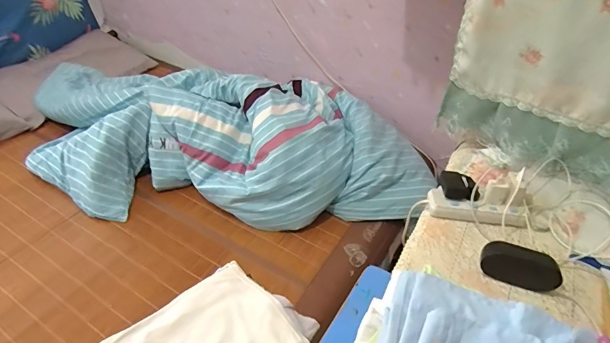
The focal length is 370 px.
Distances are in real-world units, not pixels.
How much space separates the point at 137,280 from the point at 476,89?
1.072m

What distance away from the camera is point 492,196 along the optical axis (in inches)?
32.61

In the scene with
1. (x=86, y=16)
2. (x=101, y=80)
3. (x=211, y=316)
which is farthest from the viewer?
(x=86, y=16)

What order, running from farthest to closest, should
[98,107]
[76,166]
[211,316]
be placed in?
[98,107] → [76,166] → [211,316]

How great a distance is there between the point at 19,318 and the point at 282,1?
138.0 centimetres

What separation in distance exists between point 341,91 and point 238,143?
480 mm

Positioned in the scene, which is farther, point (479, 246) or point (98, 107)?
point (98, 107)

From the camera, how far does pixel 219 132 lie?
4.156 feet

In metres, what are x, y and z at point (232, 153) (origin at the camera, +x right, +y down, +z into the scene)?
(-0.253, -0.064, 1.295)

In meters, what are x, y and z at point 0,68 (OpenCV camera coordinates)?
(-1.432, -0.483, 1.752)

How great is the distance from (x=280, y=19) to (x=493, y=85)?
1.018 meters

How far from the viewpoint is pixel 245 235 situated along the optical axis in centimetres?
120.7

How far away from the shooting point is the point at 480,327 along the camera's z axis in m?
0.464

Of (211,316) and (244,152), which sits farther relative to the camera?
(244,152)

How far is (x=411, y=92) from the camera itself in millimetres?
1439

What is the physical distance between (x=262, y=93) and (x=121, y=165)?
0.551 metres

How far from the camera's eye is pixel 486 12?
82.7 centimetres

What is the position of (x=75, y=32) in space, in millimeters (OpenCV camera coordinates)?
(-1273, -768, 2066)

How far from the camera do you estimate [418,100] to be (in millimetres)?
1443

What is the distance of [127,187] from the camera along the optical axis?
51.46 inches

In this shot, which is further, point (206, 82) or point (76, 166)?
point (206, 82)

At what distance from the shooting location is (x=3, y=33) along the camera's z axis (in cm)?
180.9

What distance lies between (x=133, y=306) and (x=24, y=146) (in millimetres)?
1027
